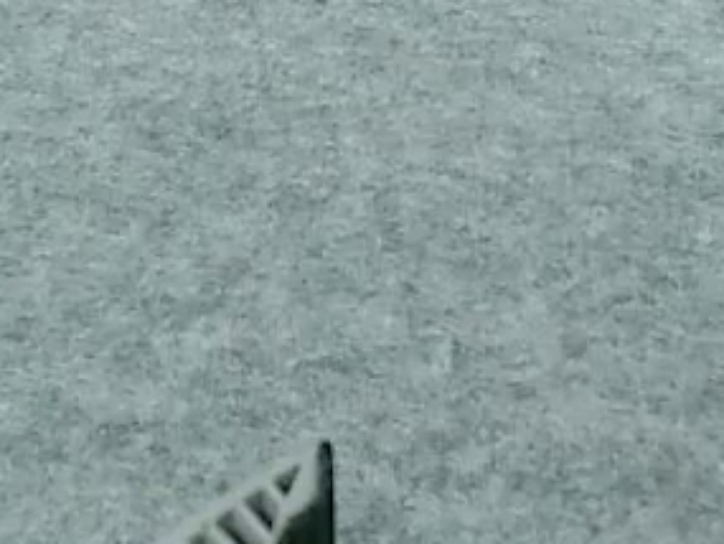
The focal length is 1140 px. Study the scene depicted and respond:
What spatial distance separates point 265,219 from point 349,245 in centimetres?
2.2

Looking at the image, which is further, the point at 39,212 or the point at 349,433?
the point at 39,212

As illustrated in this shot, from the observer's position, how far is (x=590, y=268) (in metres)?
0.26

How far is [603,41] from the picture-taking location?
322mm

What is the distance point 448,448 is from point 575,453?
26 millimetres

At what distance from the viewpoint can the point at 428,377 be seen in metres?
0.24

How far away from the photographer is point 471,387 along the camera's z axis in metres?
0.24

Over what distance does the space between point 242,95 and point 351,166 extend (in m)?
0.04

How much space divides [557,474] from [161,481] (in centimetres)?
7.8

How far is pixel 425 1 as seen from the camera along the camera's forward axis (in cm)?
33.7

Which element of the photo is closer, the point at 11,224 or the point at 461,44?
the point at 11,224

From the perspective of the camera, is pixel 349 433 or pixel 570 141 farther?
pixel 570 141

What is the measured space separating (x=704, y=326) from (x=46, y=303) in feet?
0.48

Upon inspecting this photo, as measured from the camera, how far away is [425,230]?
0.894ft

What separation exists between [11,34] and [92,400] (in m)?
0.14

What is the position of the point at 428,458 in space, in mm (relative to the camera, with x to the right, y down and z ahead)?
(13, 37, 229)

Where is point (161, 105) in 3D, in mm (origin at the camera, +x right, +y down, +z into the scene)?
(-53, -44, 307)

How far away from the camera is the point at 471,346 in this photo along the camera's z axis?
9.77 inches

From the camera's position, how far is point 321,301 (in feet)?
0.84

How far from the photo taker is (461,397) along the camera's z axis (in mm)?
239

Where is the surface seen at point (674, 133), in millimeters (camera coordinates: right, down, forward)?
(81, -36, 294)

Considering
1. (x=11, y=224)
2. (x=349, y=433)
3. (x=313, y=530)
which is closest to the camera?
(x=313, y=530)

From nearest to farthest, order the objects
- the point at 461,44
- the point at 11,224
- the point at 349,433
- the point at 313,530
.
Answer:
the point at 313,530, the point at 349,433, the point at 11,224, the point at 461,44
